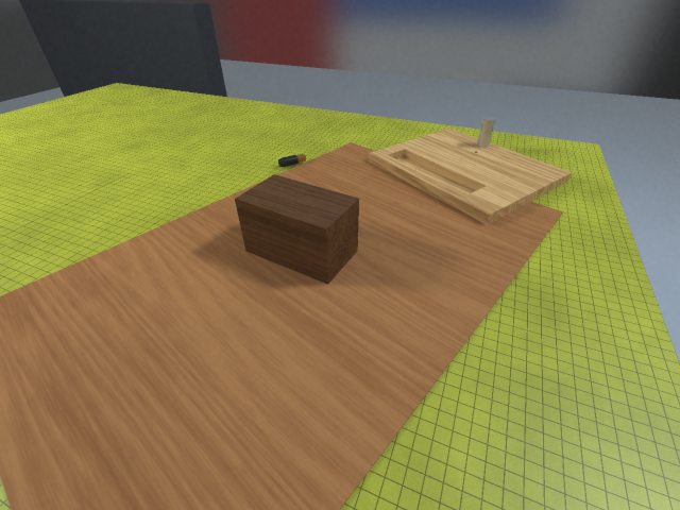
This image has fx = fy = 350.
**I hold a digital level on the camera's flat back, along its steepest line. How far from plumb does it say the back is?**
39°

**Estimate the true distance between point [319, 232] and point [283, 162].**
224 mm

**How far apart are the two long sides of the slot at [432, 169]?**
30 mm

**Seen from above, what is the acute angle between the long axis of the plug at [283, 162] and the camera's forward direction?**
60°

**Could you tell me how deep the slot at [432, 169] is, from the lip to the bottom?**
11 mm

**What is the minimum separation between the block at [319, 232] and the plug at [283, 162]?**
128 mm

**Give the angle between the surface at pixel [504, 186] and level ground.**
0°

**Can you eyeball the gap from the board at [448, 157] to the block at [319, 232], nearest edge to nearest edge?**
128 mm

